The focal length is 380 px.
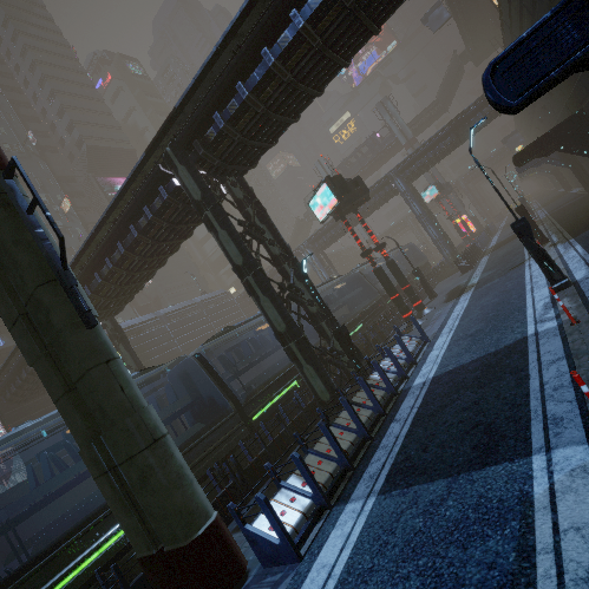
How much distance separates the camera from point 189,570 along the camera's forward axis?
679 centimetres

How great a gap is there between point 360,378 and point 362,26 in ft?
35.2

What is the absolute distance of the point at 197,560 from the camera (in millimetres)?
6633

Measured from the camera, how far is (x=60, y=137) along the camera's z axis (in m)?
62.3

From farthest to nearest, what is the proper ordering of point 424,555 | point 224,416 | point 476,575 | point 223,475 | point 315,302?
point 315,302 > point 224,416 > point 223,475 > point 424,555 > point 476,575

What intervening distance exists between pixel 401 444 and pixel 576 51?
7.33 m

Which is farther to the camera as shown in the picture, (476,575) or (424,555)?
(424,555)

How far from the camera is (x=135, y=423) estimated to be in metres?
6.97

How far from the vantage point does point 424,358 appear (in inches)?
534

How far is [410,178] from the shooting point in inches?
1546

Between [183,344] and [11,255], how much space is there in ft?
122

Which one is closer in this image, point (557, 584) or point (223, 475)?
point (557, 584)

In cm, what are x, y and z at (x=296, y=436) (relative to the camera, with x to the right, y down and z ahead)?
(6, 336, 896)

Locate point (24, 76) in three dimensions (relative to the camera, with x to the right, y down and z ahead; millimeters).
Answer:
(-44354, -35857, 63195)

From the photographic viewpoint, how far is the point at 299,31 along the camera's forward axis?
11.2 meters

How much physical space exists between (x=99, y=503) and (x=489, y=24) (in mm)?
63267

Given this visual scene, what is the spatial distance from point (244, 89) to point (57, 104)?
64468 mm

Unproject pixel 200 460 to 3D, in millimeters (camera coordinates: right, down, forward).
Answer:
(-2932, 5178, 11841)

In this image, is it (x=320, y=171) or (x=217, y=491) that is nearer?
(x=217, y=491)

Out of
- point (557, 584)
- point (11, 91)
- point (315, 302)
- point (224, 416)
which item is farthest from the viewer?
point (11, 91)

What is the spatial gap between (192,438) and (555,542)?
11418 mm

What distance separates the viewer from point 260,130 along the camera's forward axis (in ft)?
45.4

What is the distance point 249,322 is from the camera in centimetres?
1810
